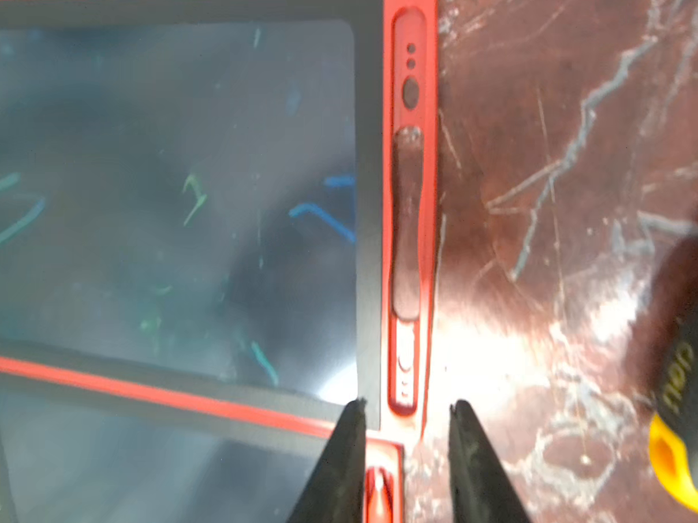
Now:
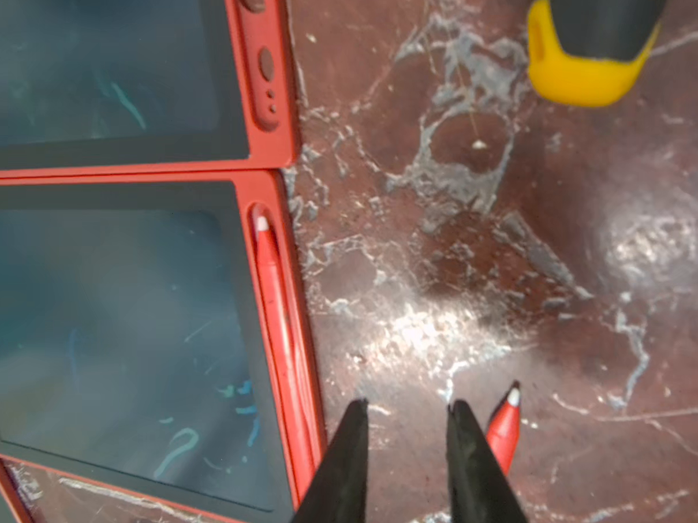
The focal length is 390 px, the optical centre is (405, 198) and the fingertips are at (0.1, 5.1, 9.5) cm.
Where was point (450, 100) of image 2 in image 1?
[565, 423]
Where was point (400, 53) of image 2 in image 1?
[529, 382]
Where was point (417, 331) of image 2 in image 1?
out of view
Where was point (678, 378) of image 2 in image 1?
out of view
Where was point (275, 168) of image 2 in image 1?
[400, 444]
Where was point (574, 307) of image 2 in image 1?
out of view
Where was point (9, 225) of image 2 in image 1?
[103, 425]
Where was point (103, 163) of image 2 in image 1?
[225, 399]
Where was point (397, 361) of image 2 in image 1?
out of view
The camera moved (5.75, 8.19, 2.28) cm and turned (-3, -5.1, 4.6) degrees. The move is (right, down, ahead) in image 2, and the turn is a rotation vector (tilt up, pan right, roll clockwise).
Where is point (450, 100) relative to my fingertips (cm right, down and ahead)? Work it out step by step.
In image 1: (565, 423)
Lens distortion: small, but non-square pixels can throw off triangulation
Depth ≈ 10.3 cm
Right of the camera ≈ 1.2 cm
Down from the camera ≈ -2.4 cm
Offset = (right, down, depth) − fingertips = (1.2, -2.4, 10.3) − (0.1, 5.1, 9.5) = (1.1, -7.5, 0.8) cm
Between the fingers? no
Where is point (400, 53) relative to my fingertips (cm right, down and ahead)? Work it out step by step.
In image 1: (529, 382)
Lens distortion: small, but non-square pixels can throw off triangulation
Depth ≈ 10.4 cm
Right of the camera ≈ -0.1 cm
Down from the camera ≈ -3.6 cm
Offset = (right, down, depth) − fingertips = (-0.1, -3.6, 10.4) − (0.1, 5.1, 9.5) = (-0.2, -8.7, 0.9) cm
Between the fingers? no
